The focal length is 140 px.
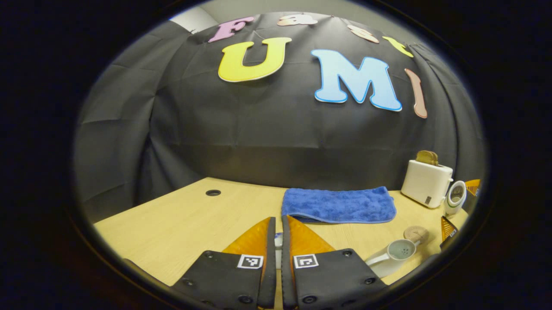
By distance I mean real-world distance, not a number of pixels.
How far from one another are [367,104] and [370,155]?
0.229m

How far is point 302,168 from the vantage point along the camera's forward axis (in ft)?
1.699

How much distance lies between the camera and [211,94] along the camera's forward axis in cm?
48.8

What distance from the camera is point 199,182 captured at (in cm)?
54.3

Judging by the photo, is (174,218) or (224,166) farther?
(224,166)

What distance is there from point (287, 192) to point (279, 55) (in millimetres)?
641

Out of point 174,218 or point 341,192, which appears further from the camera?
point 341,192

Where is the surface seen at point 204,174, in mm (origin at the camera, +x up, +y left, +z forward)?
(-102, 360, 616)

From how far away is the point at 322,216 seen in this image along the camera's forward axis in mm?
305

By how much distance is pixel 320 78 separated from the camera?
44.7 centimetres

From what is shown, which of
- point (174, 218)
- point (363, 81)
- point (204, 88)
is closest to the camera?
point (174, 218)

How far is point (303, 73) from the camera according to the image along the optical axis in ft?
1.504

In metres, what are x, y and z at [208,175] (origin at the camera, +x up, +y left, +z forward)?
(-0.103, 0.335, 0.613)

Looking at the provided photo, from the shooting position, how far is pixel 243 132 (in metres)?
0.529

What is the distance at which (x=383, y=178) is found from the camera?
441 mm

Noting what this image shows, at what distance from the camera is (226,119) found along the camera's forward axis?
0.520m

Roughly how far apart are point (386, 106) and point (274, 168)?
1.836 feet

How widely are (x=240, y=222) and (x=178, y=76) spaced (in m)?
0.825

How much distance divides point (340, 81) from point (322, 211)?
539 millimetres

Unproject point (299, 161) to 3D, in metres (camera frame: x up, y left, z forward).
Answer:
(-0.022, -0.090, 0.514)

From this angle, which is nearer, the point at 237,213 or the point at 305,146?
the point at 237,213

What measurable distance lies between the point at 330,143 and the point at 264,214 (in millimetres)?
359

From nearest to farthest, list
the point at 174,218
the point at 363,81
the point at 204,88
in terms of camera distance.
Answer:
the point at 174,218 → the point at 363,81 → the point at 204,88
